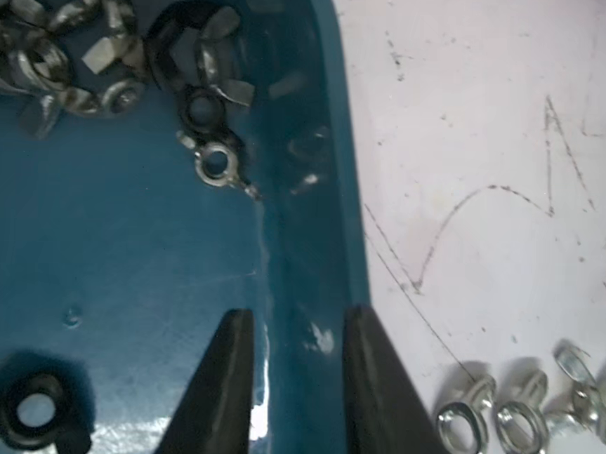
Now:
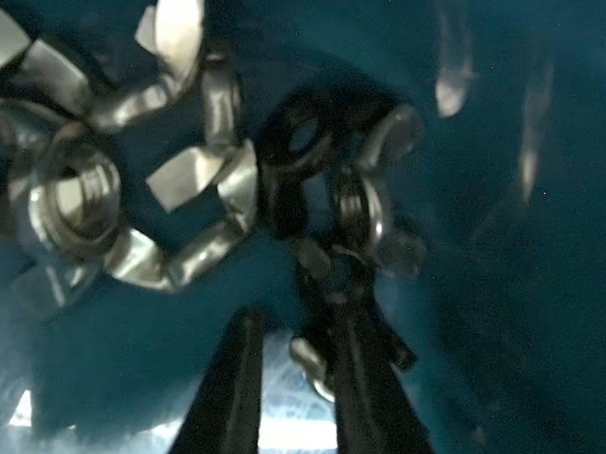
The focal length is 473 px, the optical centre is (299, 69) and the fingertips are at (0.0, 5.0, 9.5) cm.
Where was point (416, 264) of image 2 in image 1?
[248, 97]
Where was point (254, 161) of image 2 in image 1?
[141, 43]
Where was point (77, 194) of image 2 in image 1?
[44, 67]
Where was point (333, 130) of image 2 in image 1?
[188, 25]
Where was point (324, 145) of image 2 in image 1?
[185, 34]
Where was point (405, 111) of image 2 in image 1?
[225, 9]
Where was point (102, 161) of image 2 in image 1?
[56, 49]
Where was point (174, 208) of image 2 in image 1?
[99, 72]
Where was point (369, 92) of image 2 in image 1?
[205, 3]
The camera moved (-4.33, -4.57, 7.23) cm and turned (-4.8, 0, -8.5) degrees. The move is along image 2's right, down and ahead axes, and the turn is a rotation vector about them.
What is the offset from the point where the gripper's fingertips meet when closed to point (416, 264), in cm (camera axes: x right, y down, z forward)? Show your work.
Same point in image 1: (248, 97)
Lens distortion: small
Corrected for the turn = (248, 97) rotated by (4.8, 0, 8.5) degrees = (247, 50)
Disparity in y = 50 - 264 = -214 px
Pixels from centre = 50 - 69 = -19 px
Depth = (focal length * move down - pixels from centre * move ahead) / disparity = (473 * (-4.57) - (-19) * 7.23) / (-214) = (-2161.61 - (-137.37)) / (-214) = -2024.24 / (-214) = 9.5 cm
Right of the camera ≈ 2.3 cm
Down from the camera ≈ 3.7 cm
From the fingertips = (right, down, depth) - fingertips = (2.3, 3.7, 9.5) - (0.0, 5.0, 9.5) = (2.3, -1.3, 0.0) cm
Between the fingers? maybe
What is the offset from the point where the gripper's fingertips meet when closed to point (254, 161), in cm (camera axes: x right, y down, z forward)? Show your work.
Same point in image 1: (141, 43)
Lens distortion: small
Corrected for the turn = (141, 43) rotated by (4.8, 0, 8.5) degrees = (148, -20)
Disparity in y = -20 - 161 = -181 px
Pixels from centre = -20 - 69 = -89 px
Depth = (focal length * move down - pixels from centre * move ahead) / disparity = (473 * (-4.57) - (-89) * 7.23) / (-181) = (-2161.61 - (-643.47)) / (-181) = -1518.14 / (-181) = 8.4 cm
Right of the camera = (x - centre x) * depth / focal length = (254 - 299) * 8.4 / 473 = -0.8 cm
Down from the camera = (y - centre y) * depth / focal length = (161 - 69) * 8.4 / 473 = 1.6 cm
From the fingertips = (right, down, depth) - fingertips = (-0.8, 1.6, 8.4) - (0.0, 5.0, 9.5) = (-0.8, -3.4, -1.1) cm
Between the fingers? no
